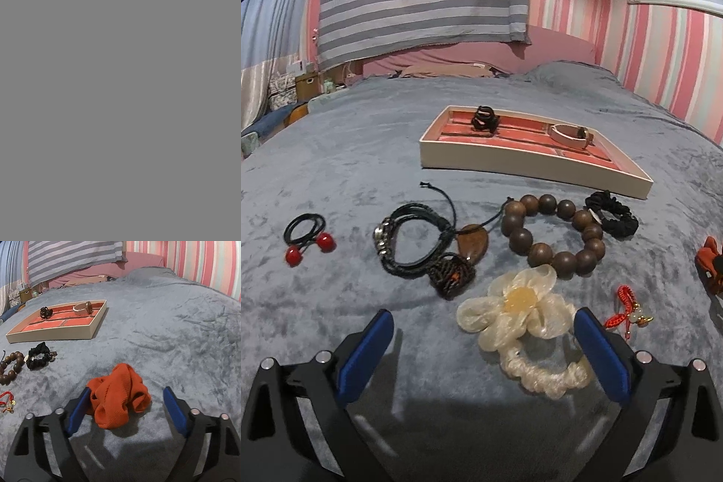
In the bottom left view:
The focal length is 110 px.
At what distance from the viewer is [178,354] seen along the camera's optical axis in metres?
0.20

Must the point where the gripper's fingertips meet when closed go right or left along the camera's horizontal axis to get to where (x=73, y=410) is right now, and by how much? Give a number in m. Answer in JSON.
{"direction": "left", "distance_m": 0.043}

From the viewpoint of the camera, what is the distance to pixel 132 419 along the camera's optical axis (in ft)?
0.41

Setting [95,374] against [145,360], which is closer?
[95,374]

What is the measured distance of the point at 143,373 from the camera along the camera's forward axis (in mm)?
174

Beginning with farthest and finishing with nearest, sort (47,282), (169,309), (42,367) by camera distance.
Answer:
(47,282) → (169,309) → (42,367)

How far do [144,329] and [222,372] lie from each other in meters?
0.20

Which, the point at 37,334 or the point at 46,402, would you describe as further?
the point at 37,334

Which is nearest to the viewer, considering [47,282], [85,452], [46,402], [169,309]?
[85,452]

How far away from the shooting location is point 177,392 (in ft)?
0.49

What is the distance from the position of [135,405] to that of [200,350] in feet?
0.64

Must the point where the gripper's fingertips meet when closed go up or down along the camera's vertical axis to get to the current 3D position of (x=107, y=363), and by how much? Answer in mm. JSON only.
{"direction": "up", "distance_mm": 31}

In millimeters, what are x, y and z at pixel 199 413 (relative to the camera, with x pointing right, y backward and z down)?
(56, -62, 38)

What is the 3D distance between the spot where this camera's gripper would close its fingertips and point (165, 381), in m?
0.07

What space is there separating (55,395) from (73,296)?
747 mm

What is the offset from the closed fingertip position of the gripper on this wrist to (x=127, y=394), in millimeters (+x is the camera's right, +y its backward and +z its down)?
(-2, 40, -7)

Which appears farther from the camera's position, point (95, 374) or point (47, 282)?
point (47, 282)

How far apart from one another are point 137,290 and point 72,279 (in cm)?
142.6

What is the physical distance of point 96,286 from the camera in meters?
0.95

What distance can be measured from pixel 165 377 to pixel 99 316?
9.39 inches

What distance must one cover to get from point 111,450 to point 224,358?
270 mm

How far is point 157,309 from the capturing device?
1.093 ft

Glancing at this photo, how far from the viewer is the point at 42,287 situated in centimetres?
137.6

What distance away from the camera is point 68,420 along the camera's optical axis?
6.6 centimetres

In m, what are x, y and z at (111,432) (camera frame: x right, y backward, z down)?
(-0.011, -0.112, 0.081)

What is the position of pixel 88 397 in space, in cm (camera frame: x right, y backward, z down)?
(-3.0, -10.1, 3.4)

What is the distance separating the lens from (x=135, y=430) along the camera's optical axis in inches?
4.44
